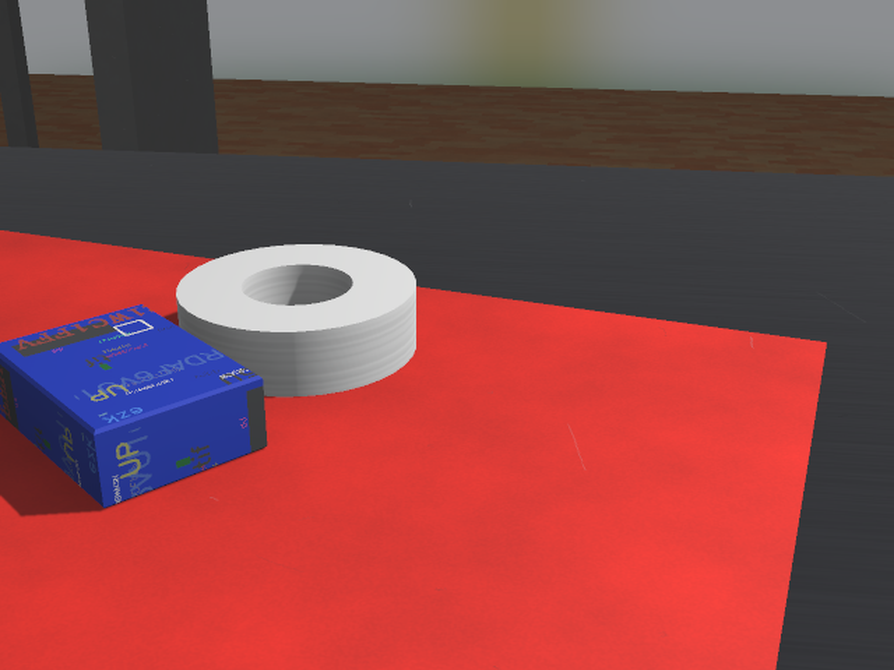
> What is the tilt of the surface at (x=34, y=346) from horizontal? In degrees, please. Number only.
0
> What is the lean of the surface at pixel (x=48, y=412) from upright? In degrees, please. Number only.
0
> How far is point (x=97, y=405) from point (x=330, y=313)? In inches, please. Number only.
3
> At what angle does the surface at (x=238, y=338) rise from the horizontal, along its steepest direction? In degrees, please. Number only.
90
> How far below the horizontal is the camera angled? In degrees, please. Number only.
24
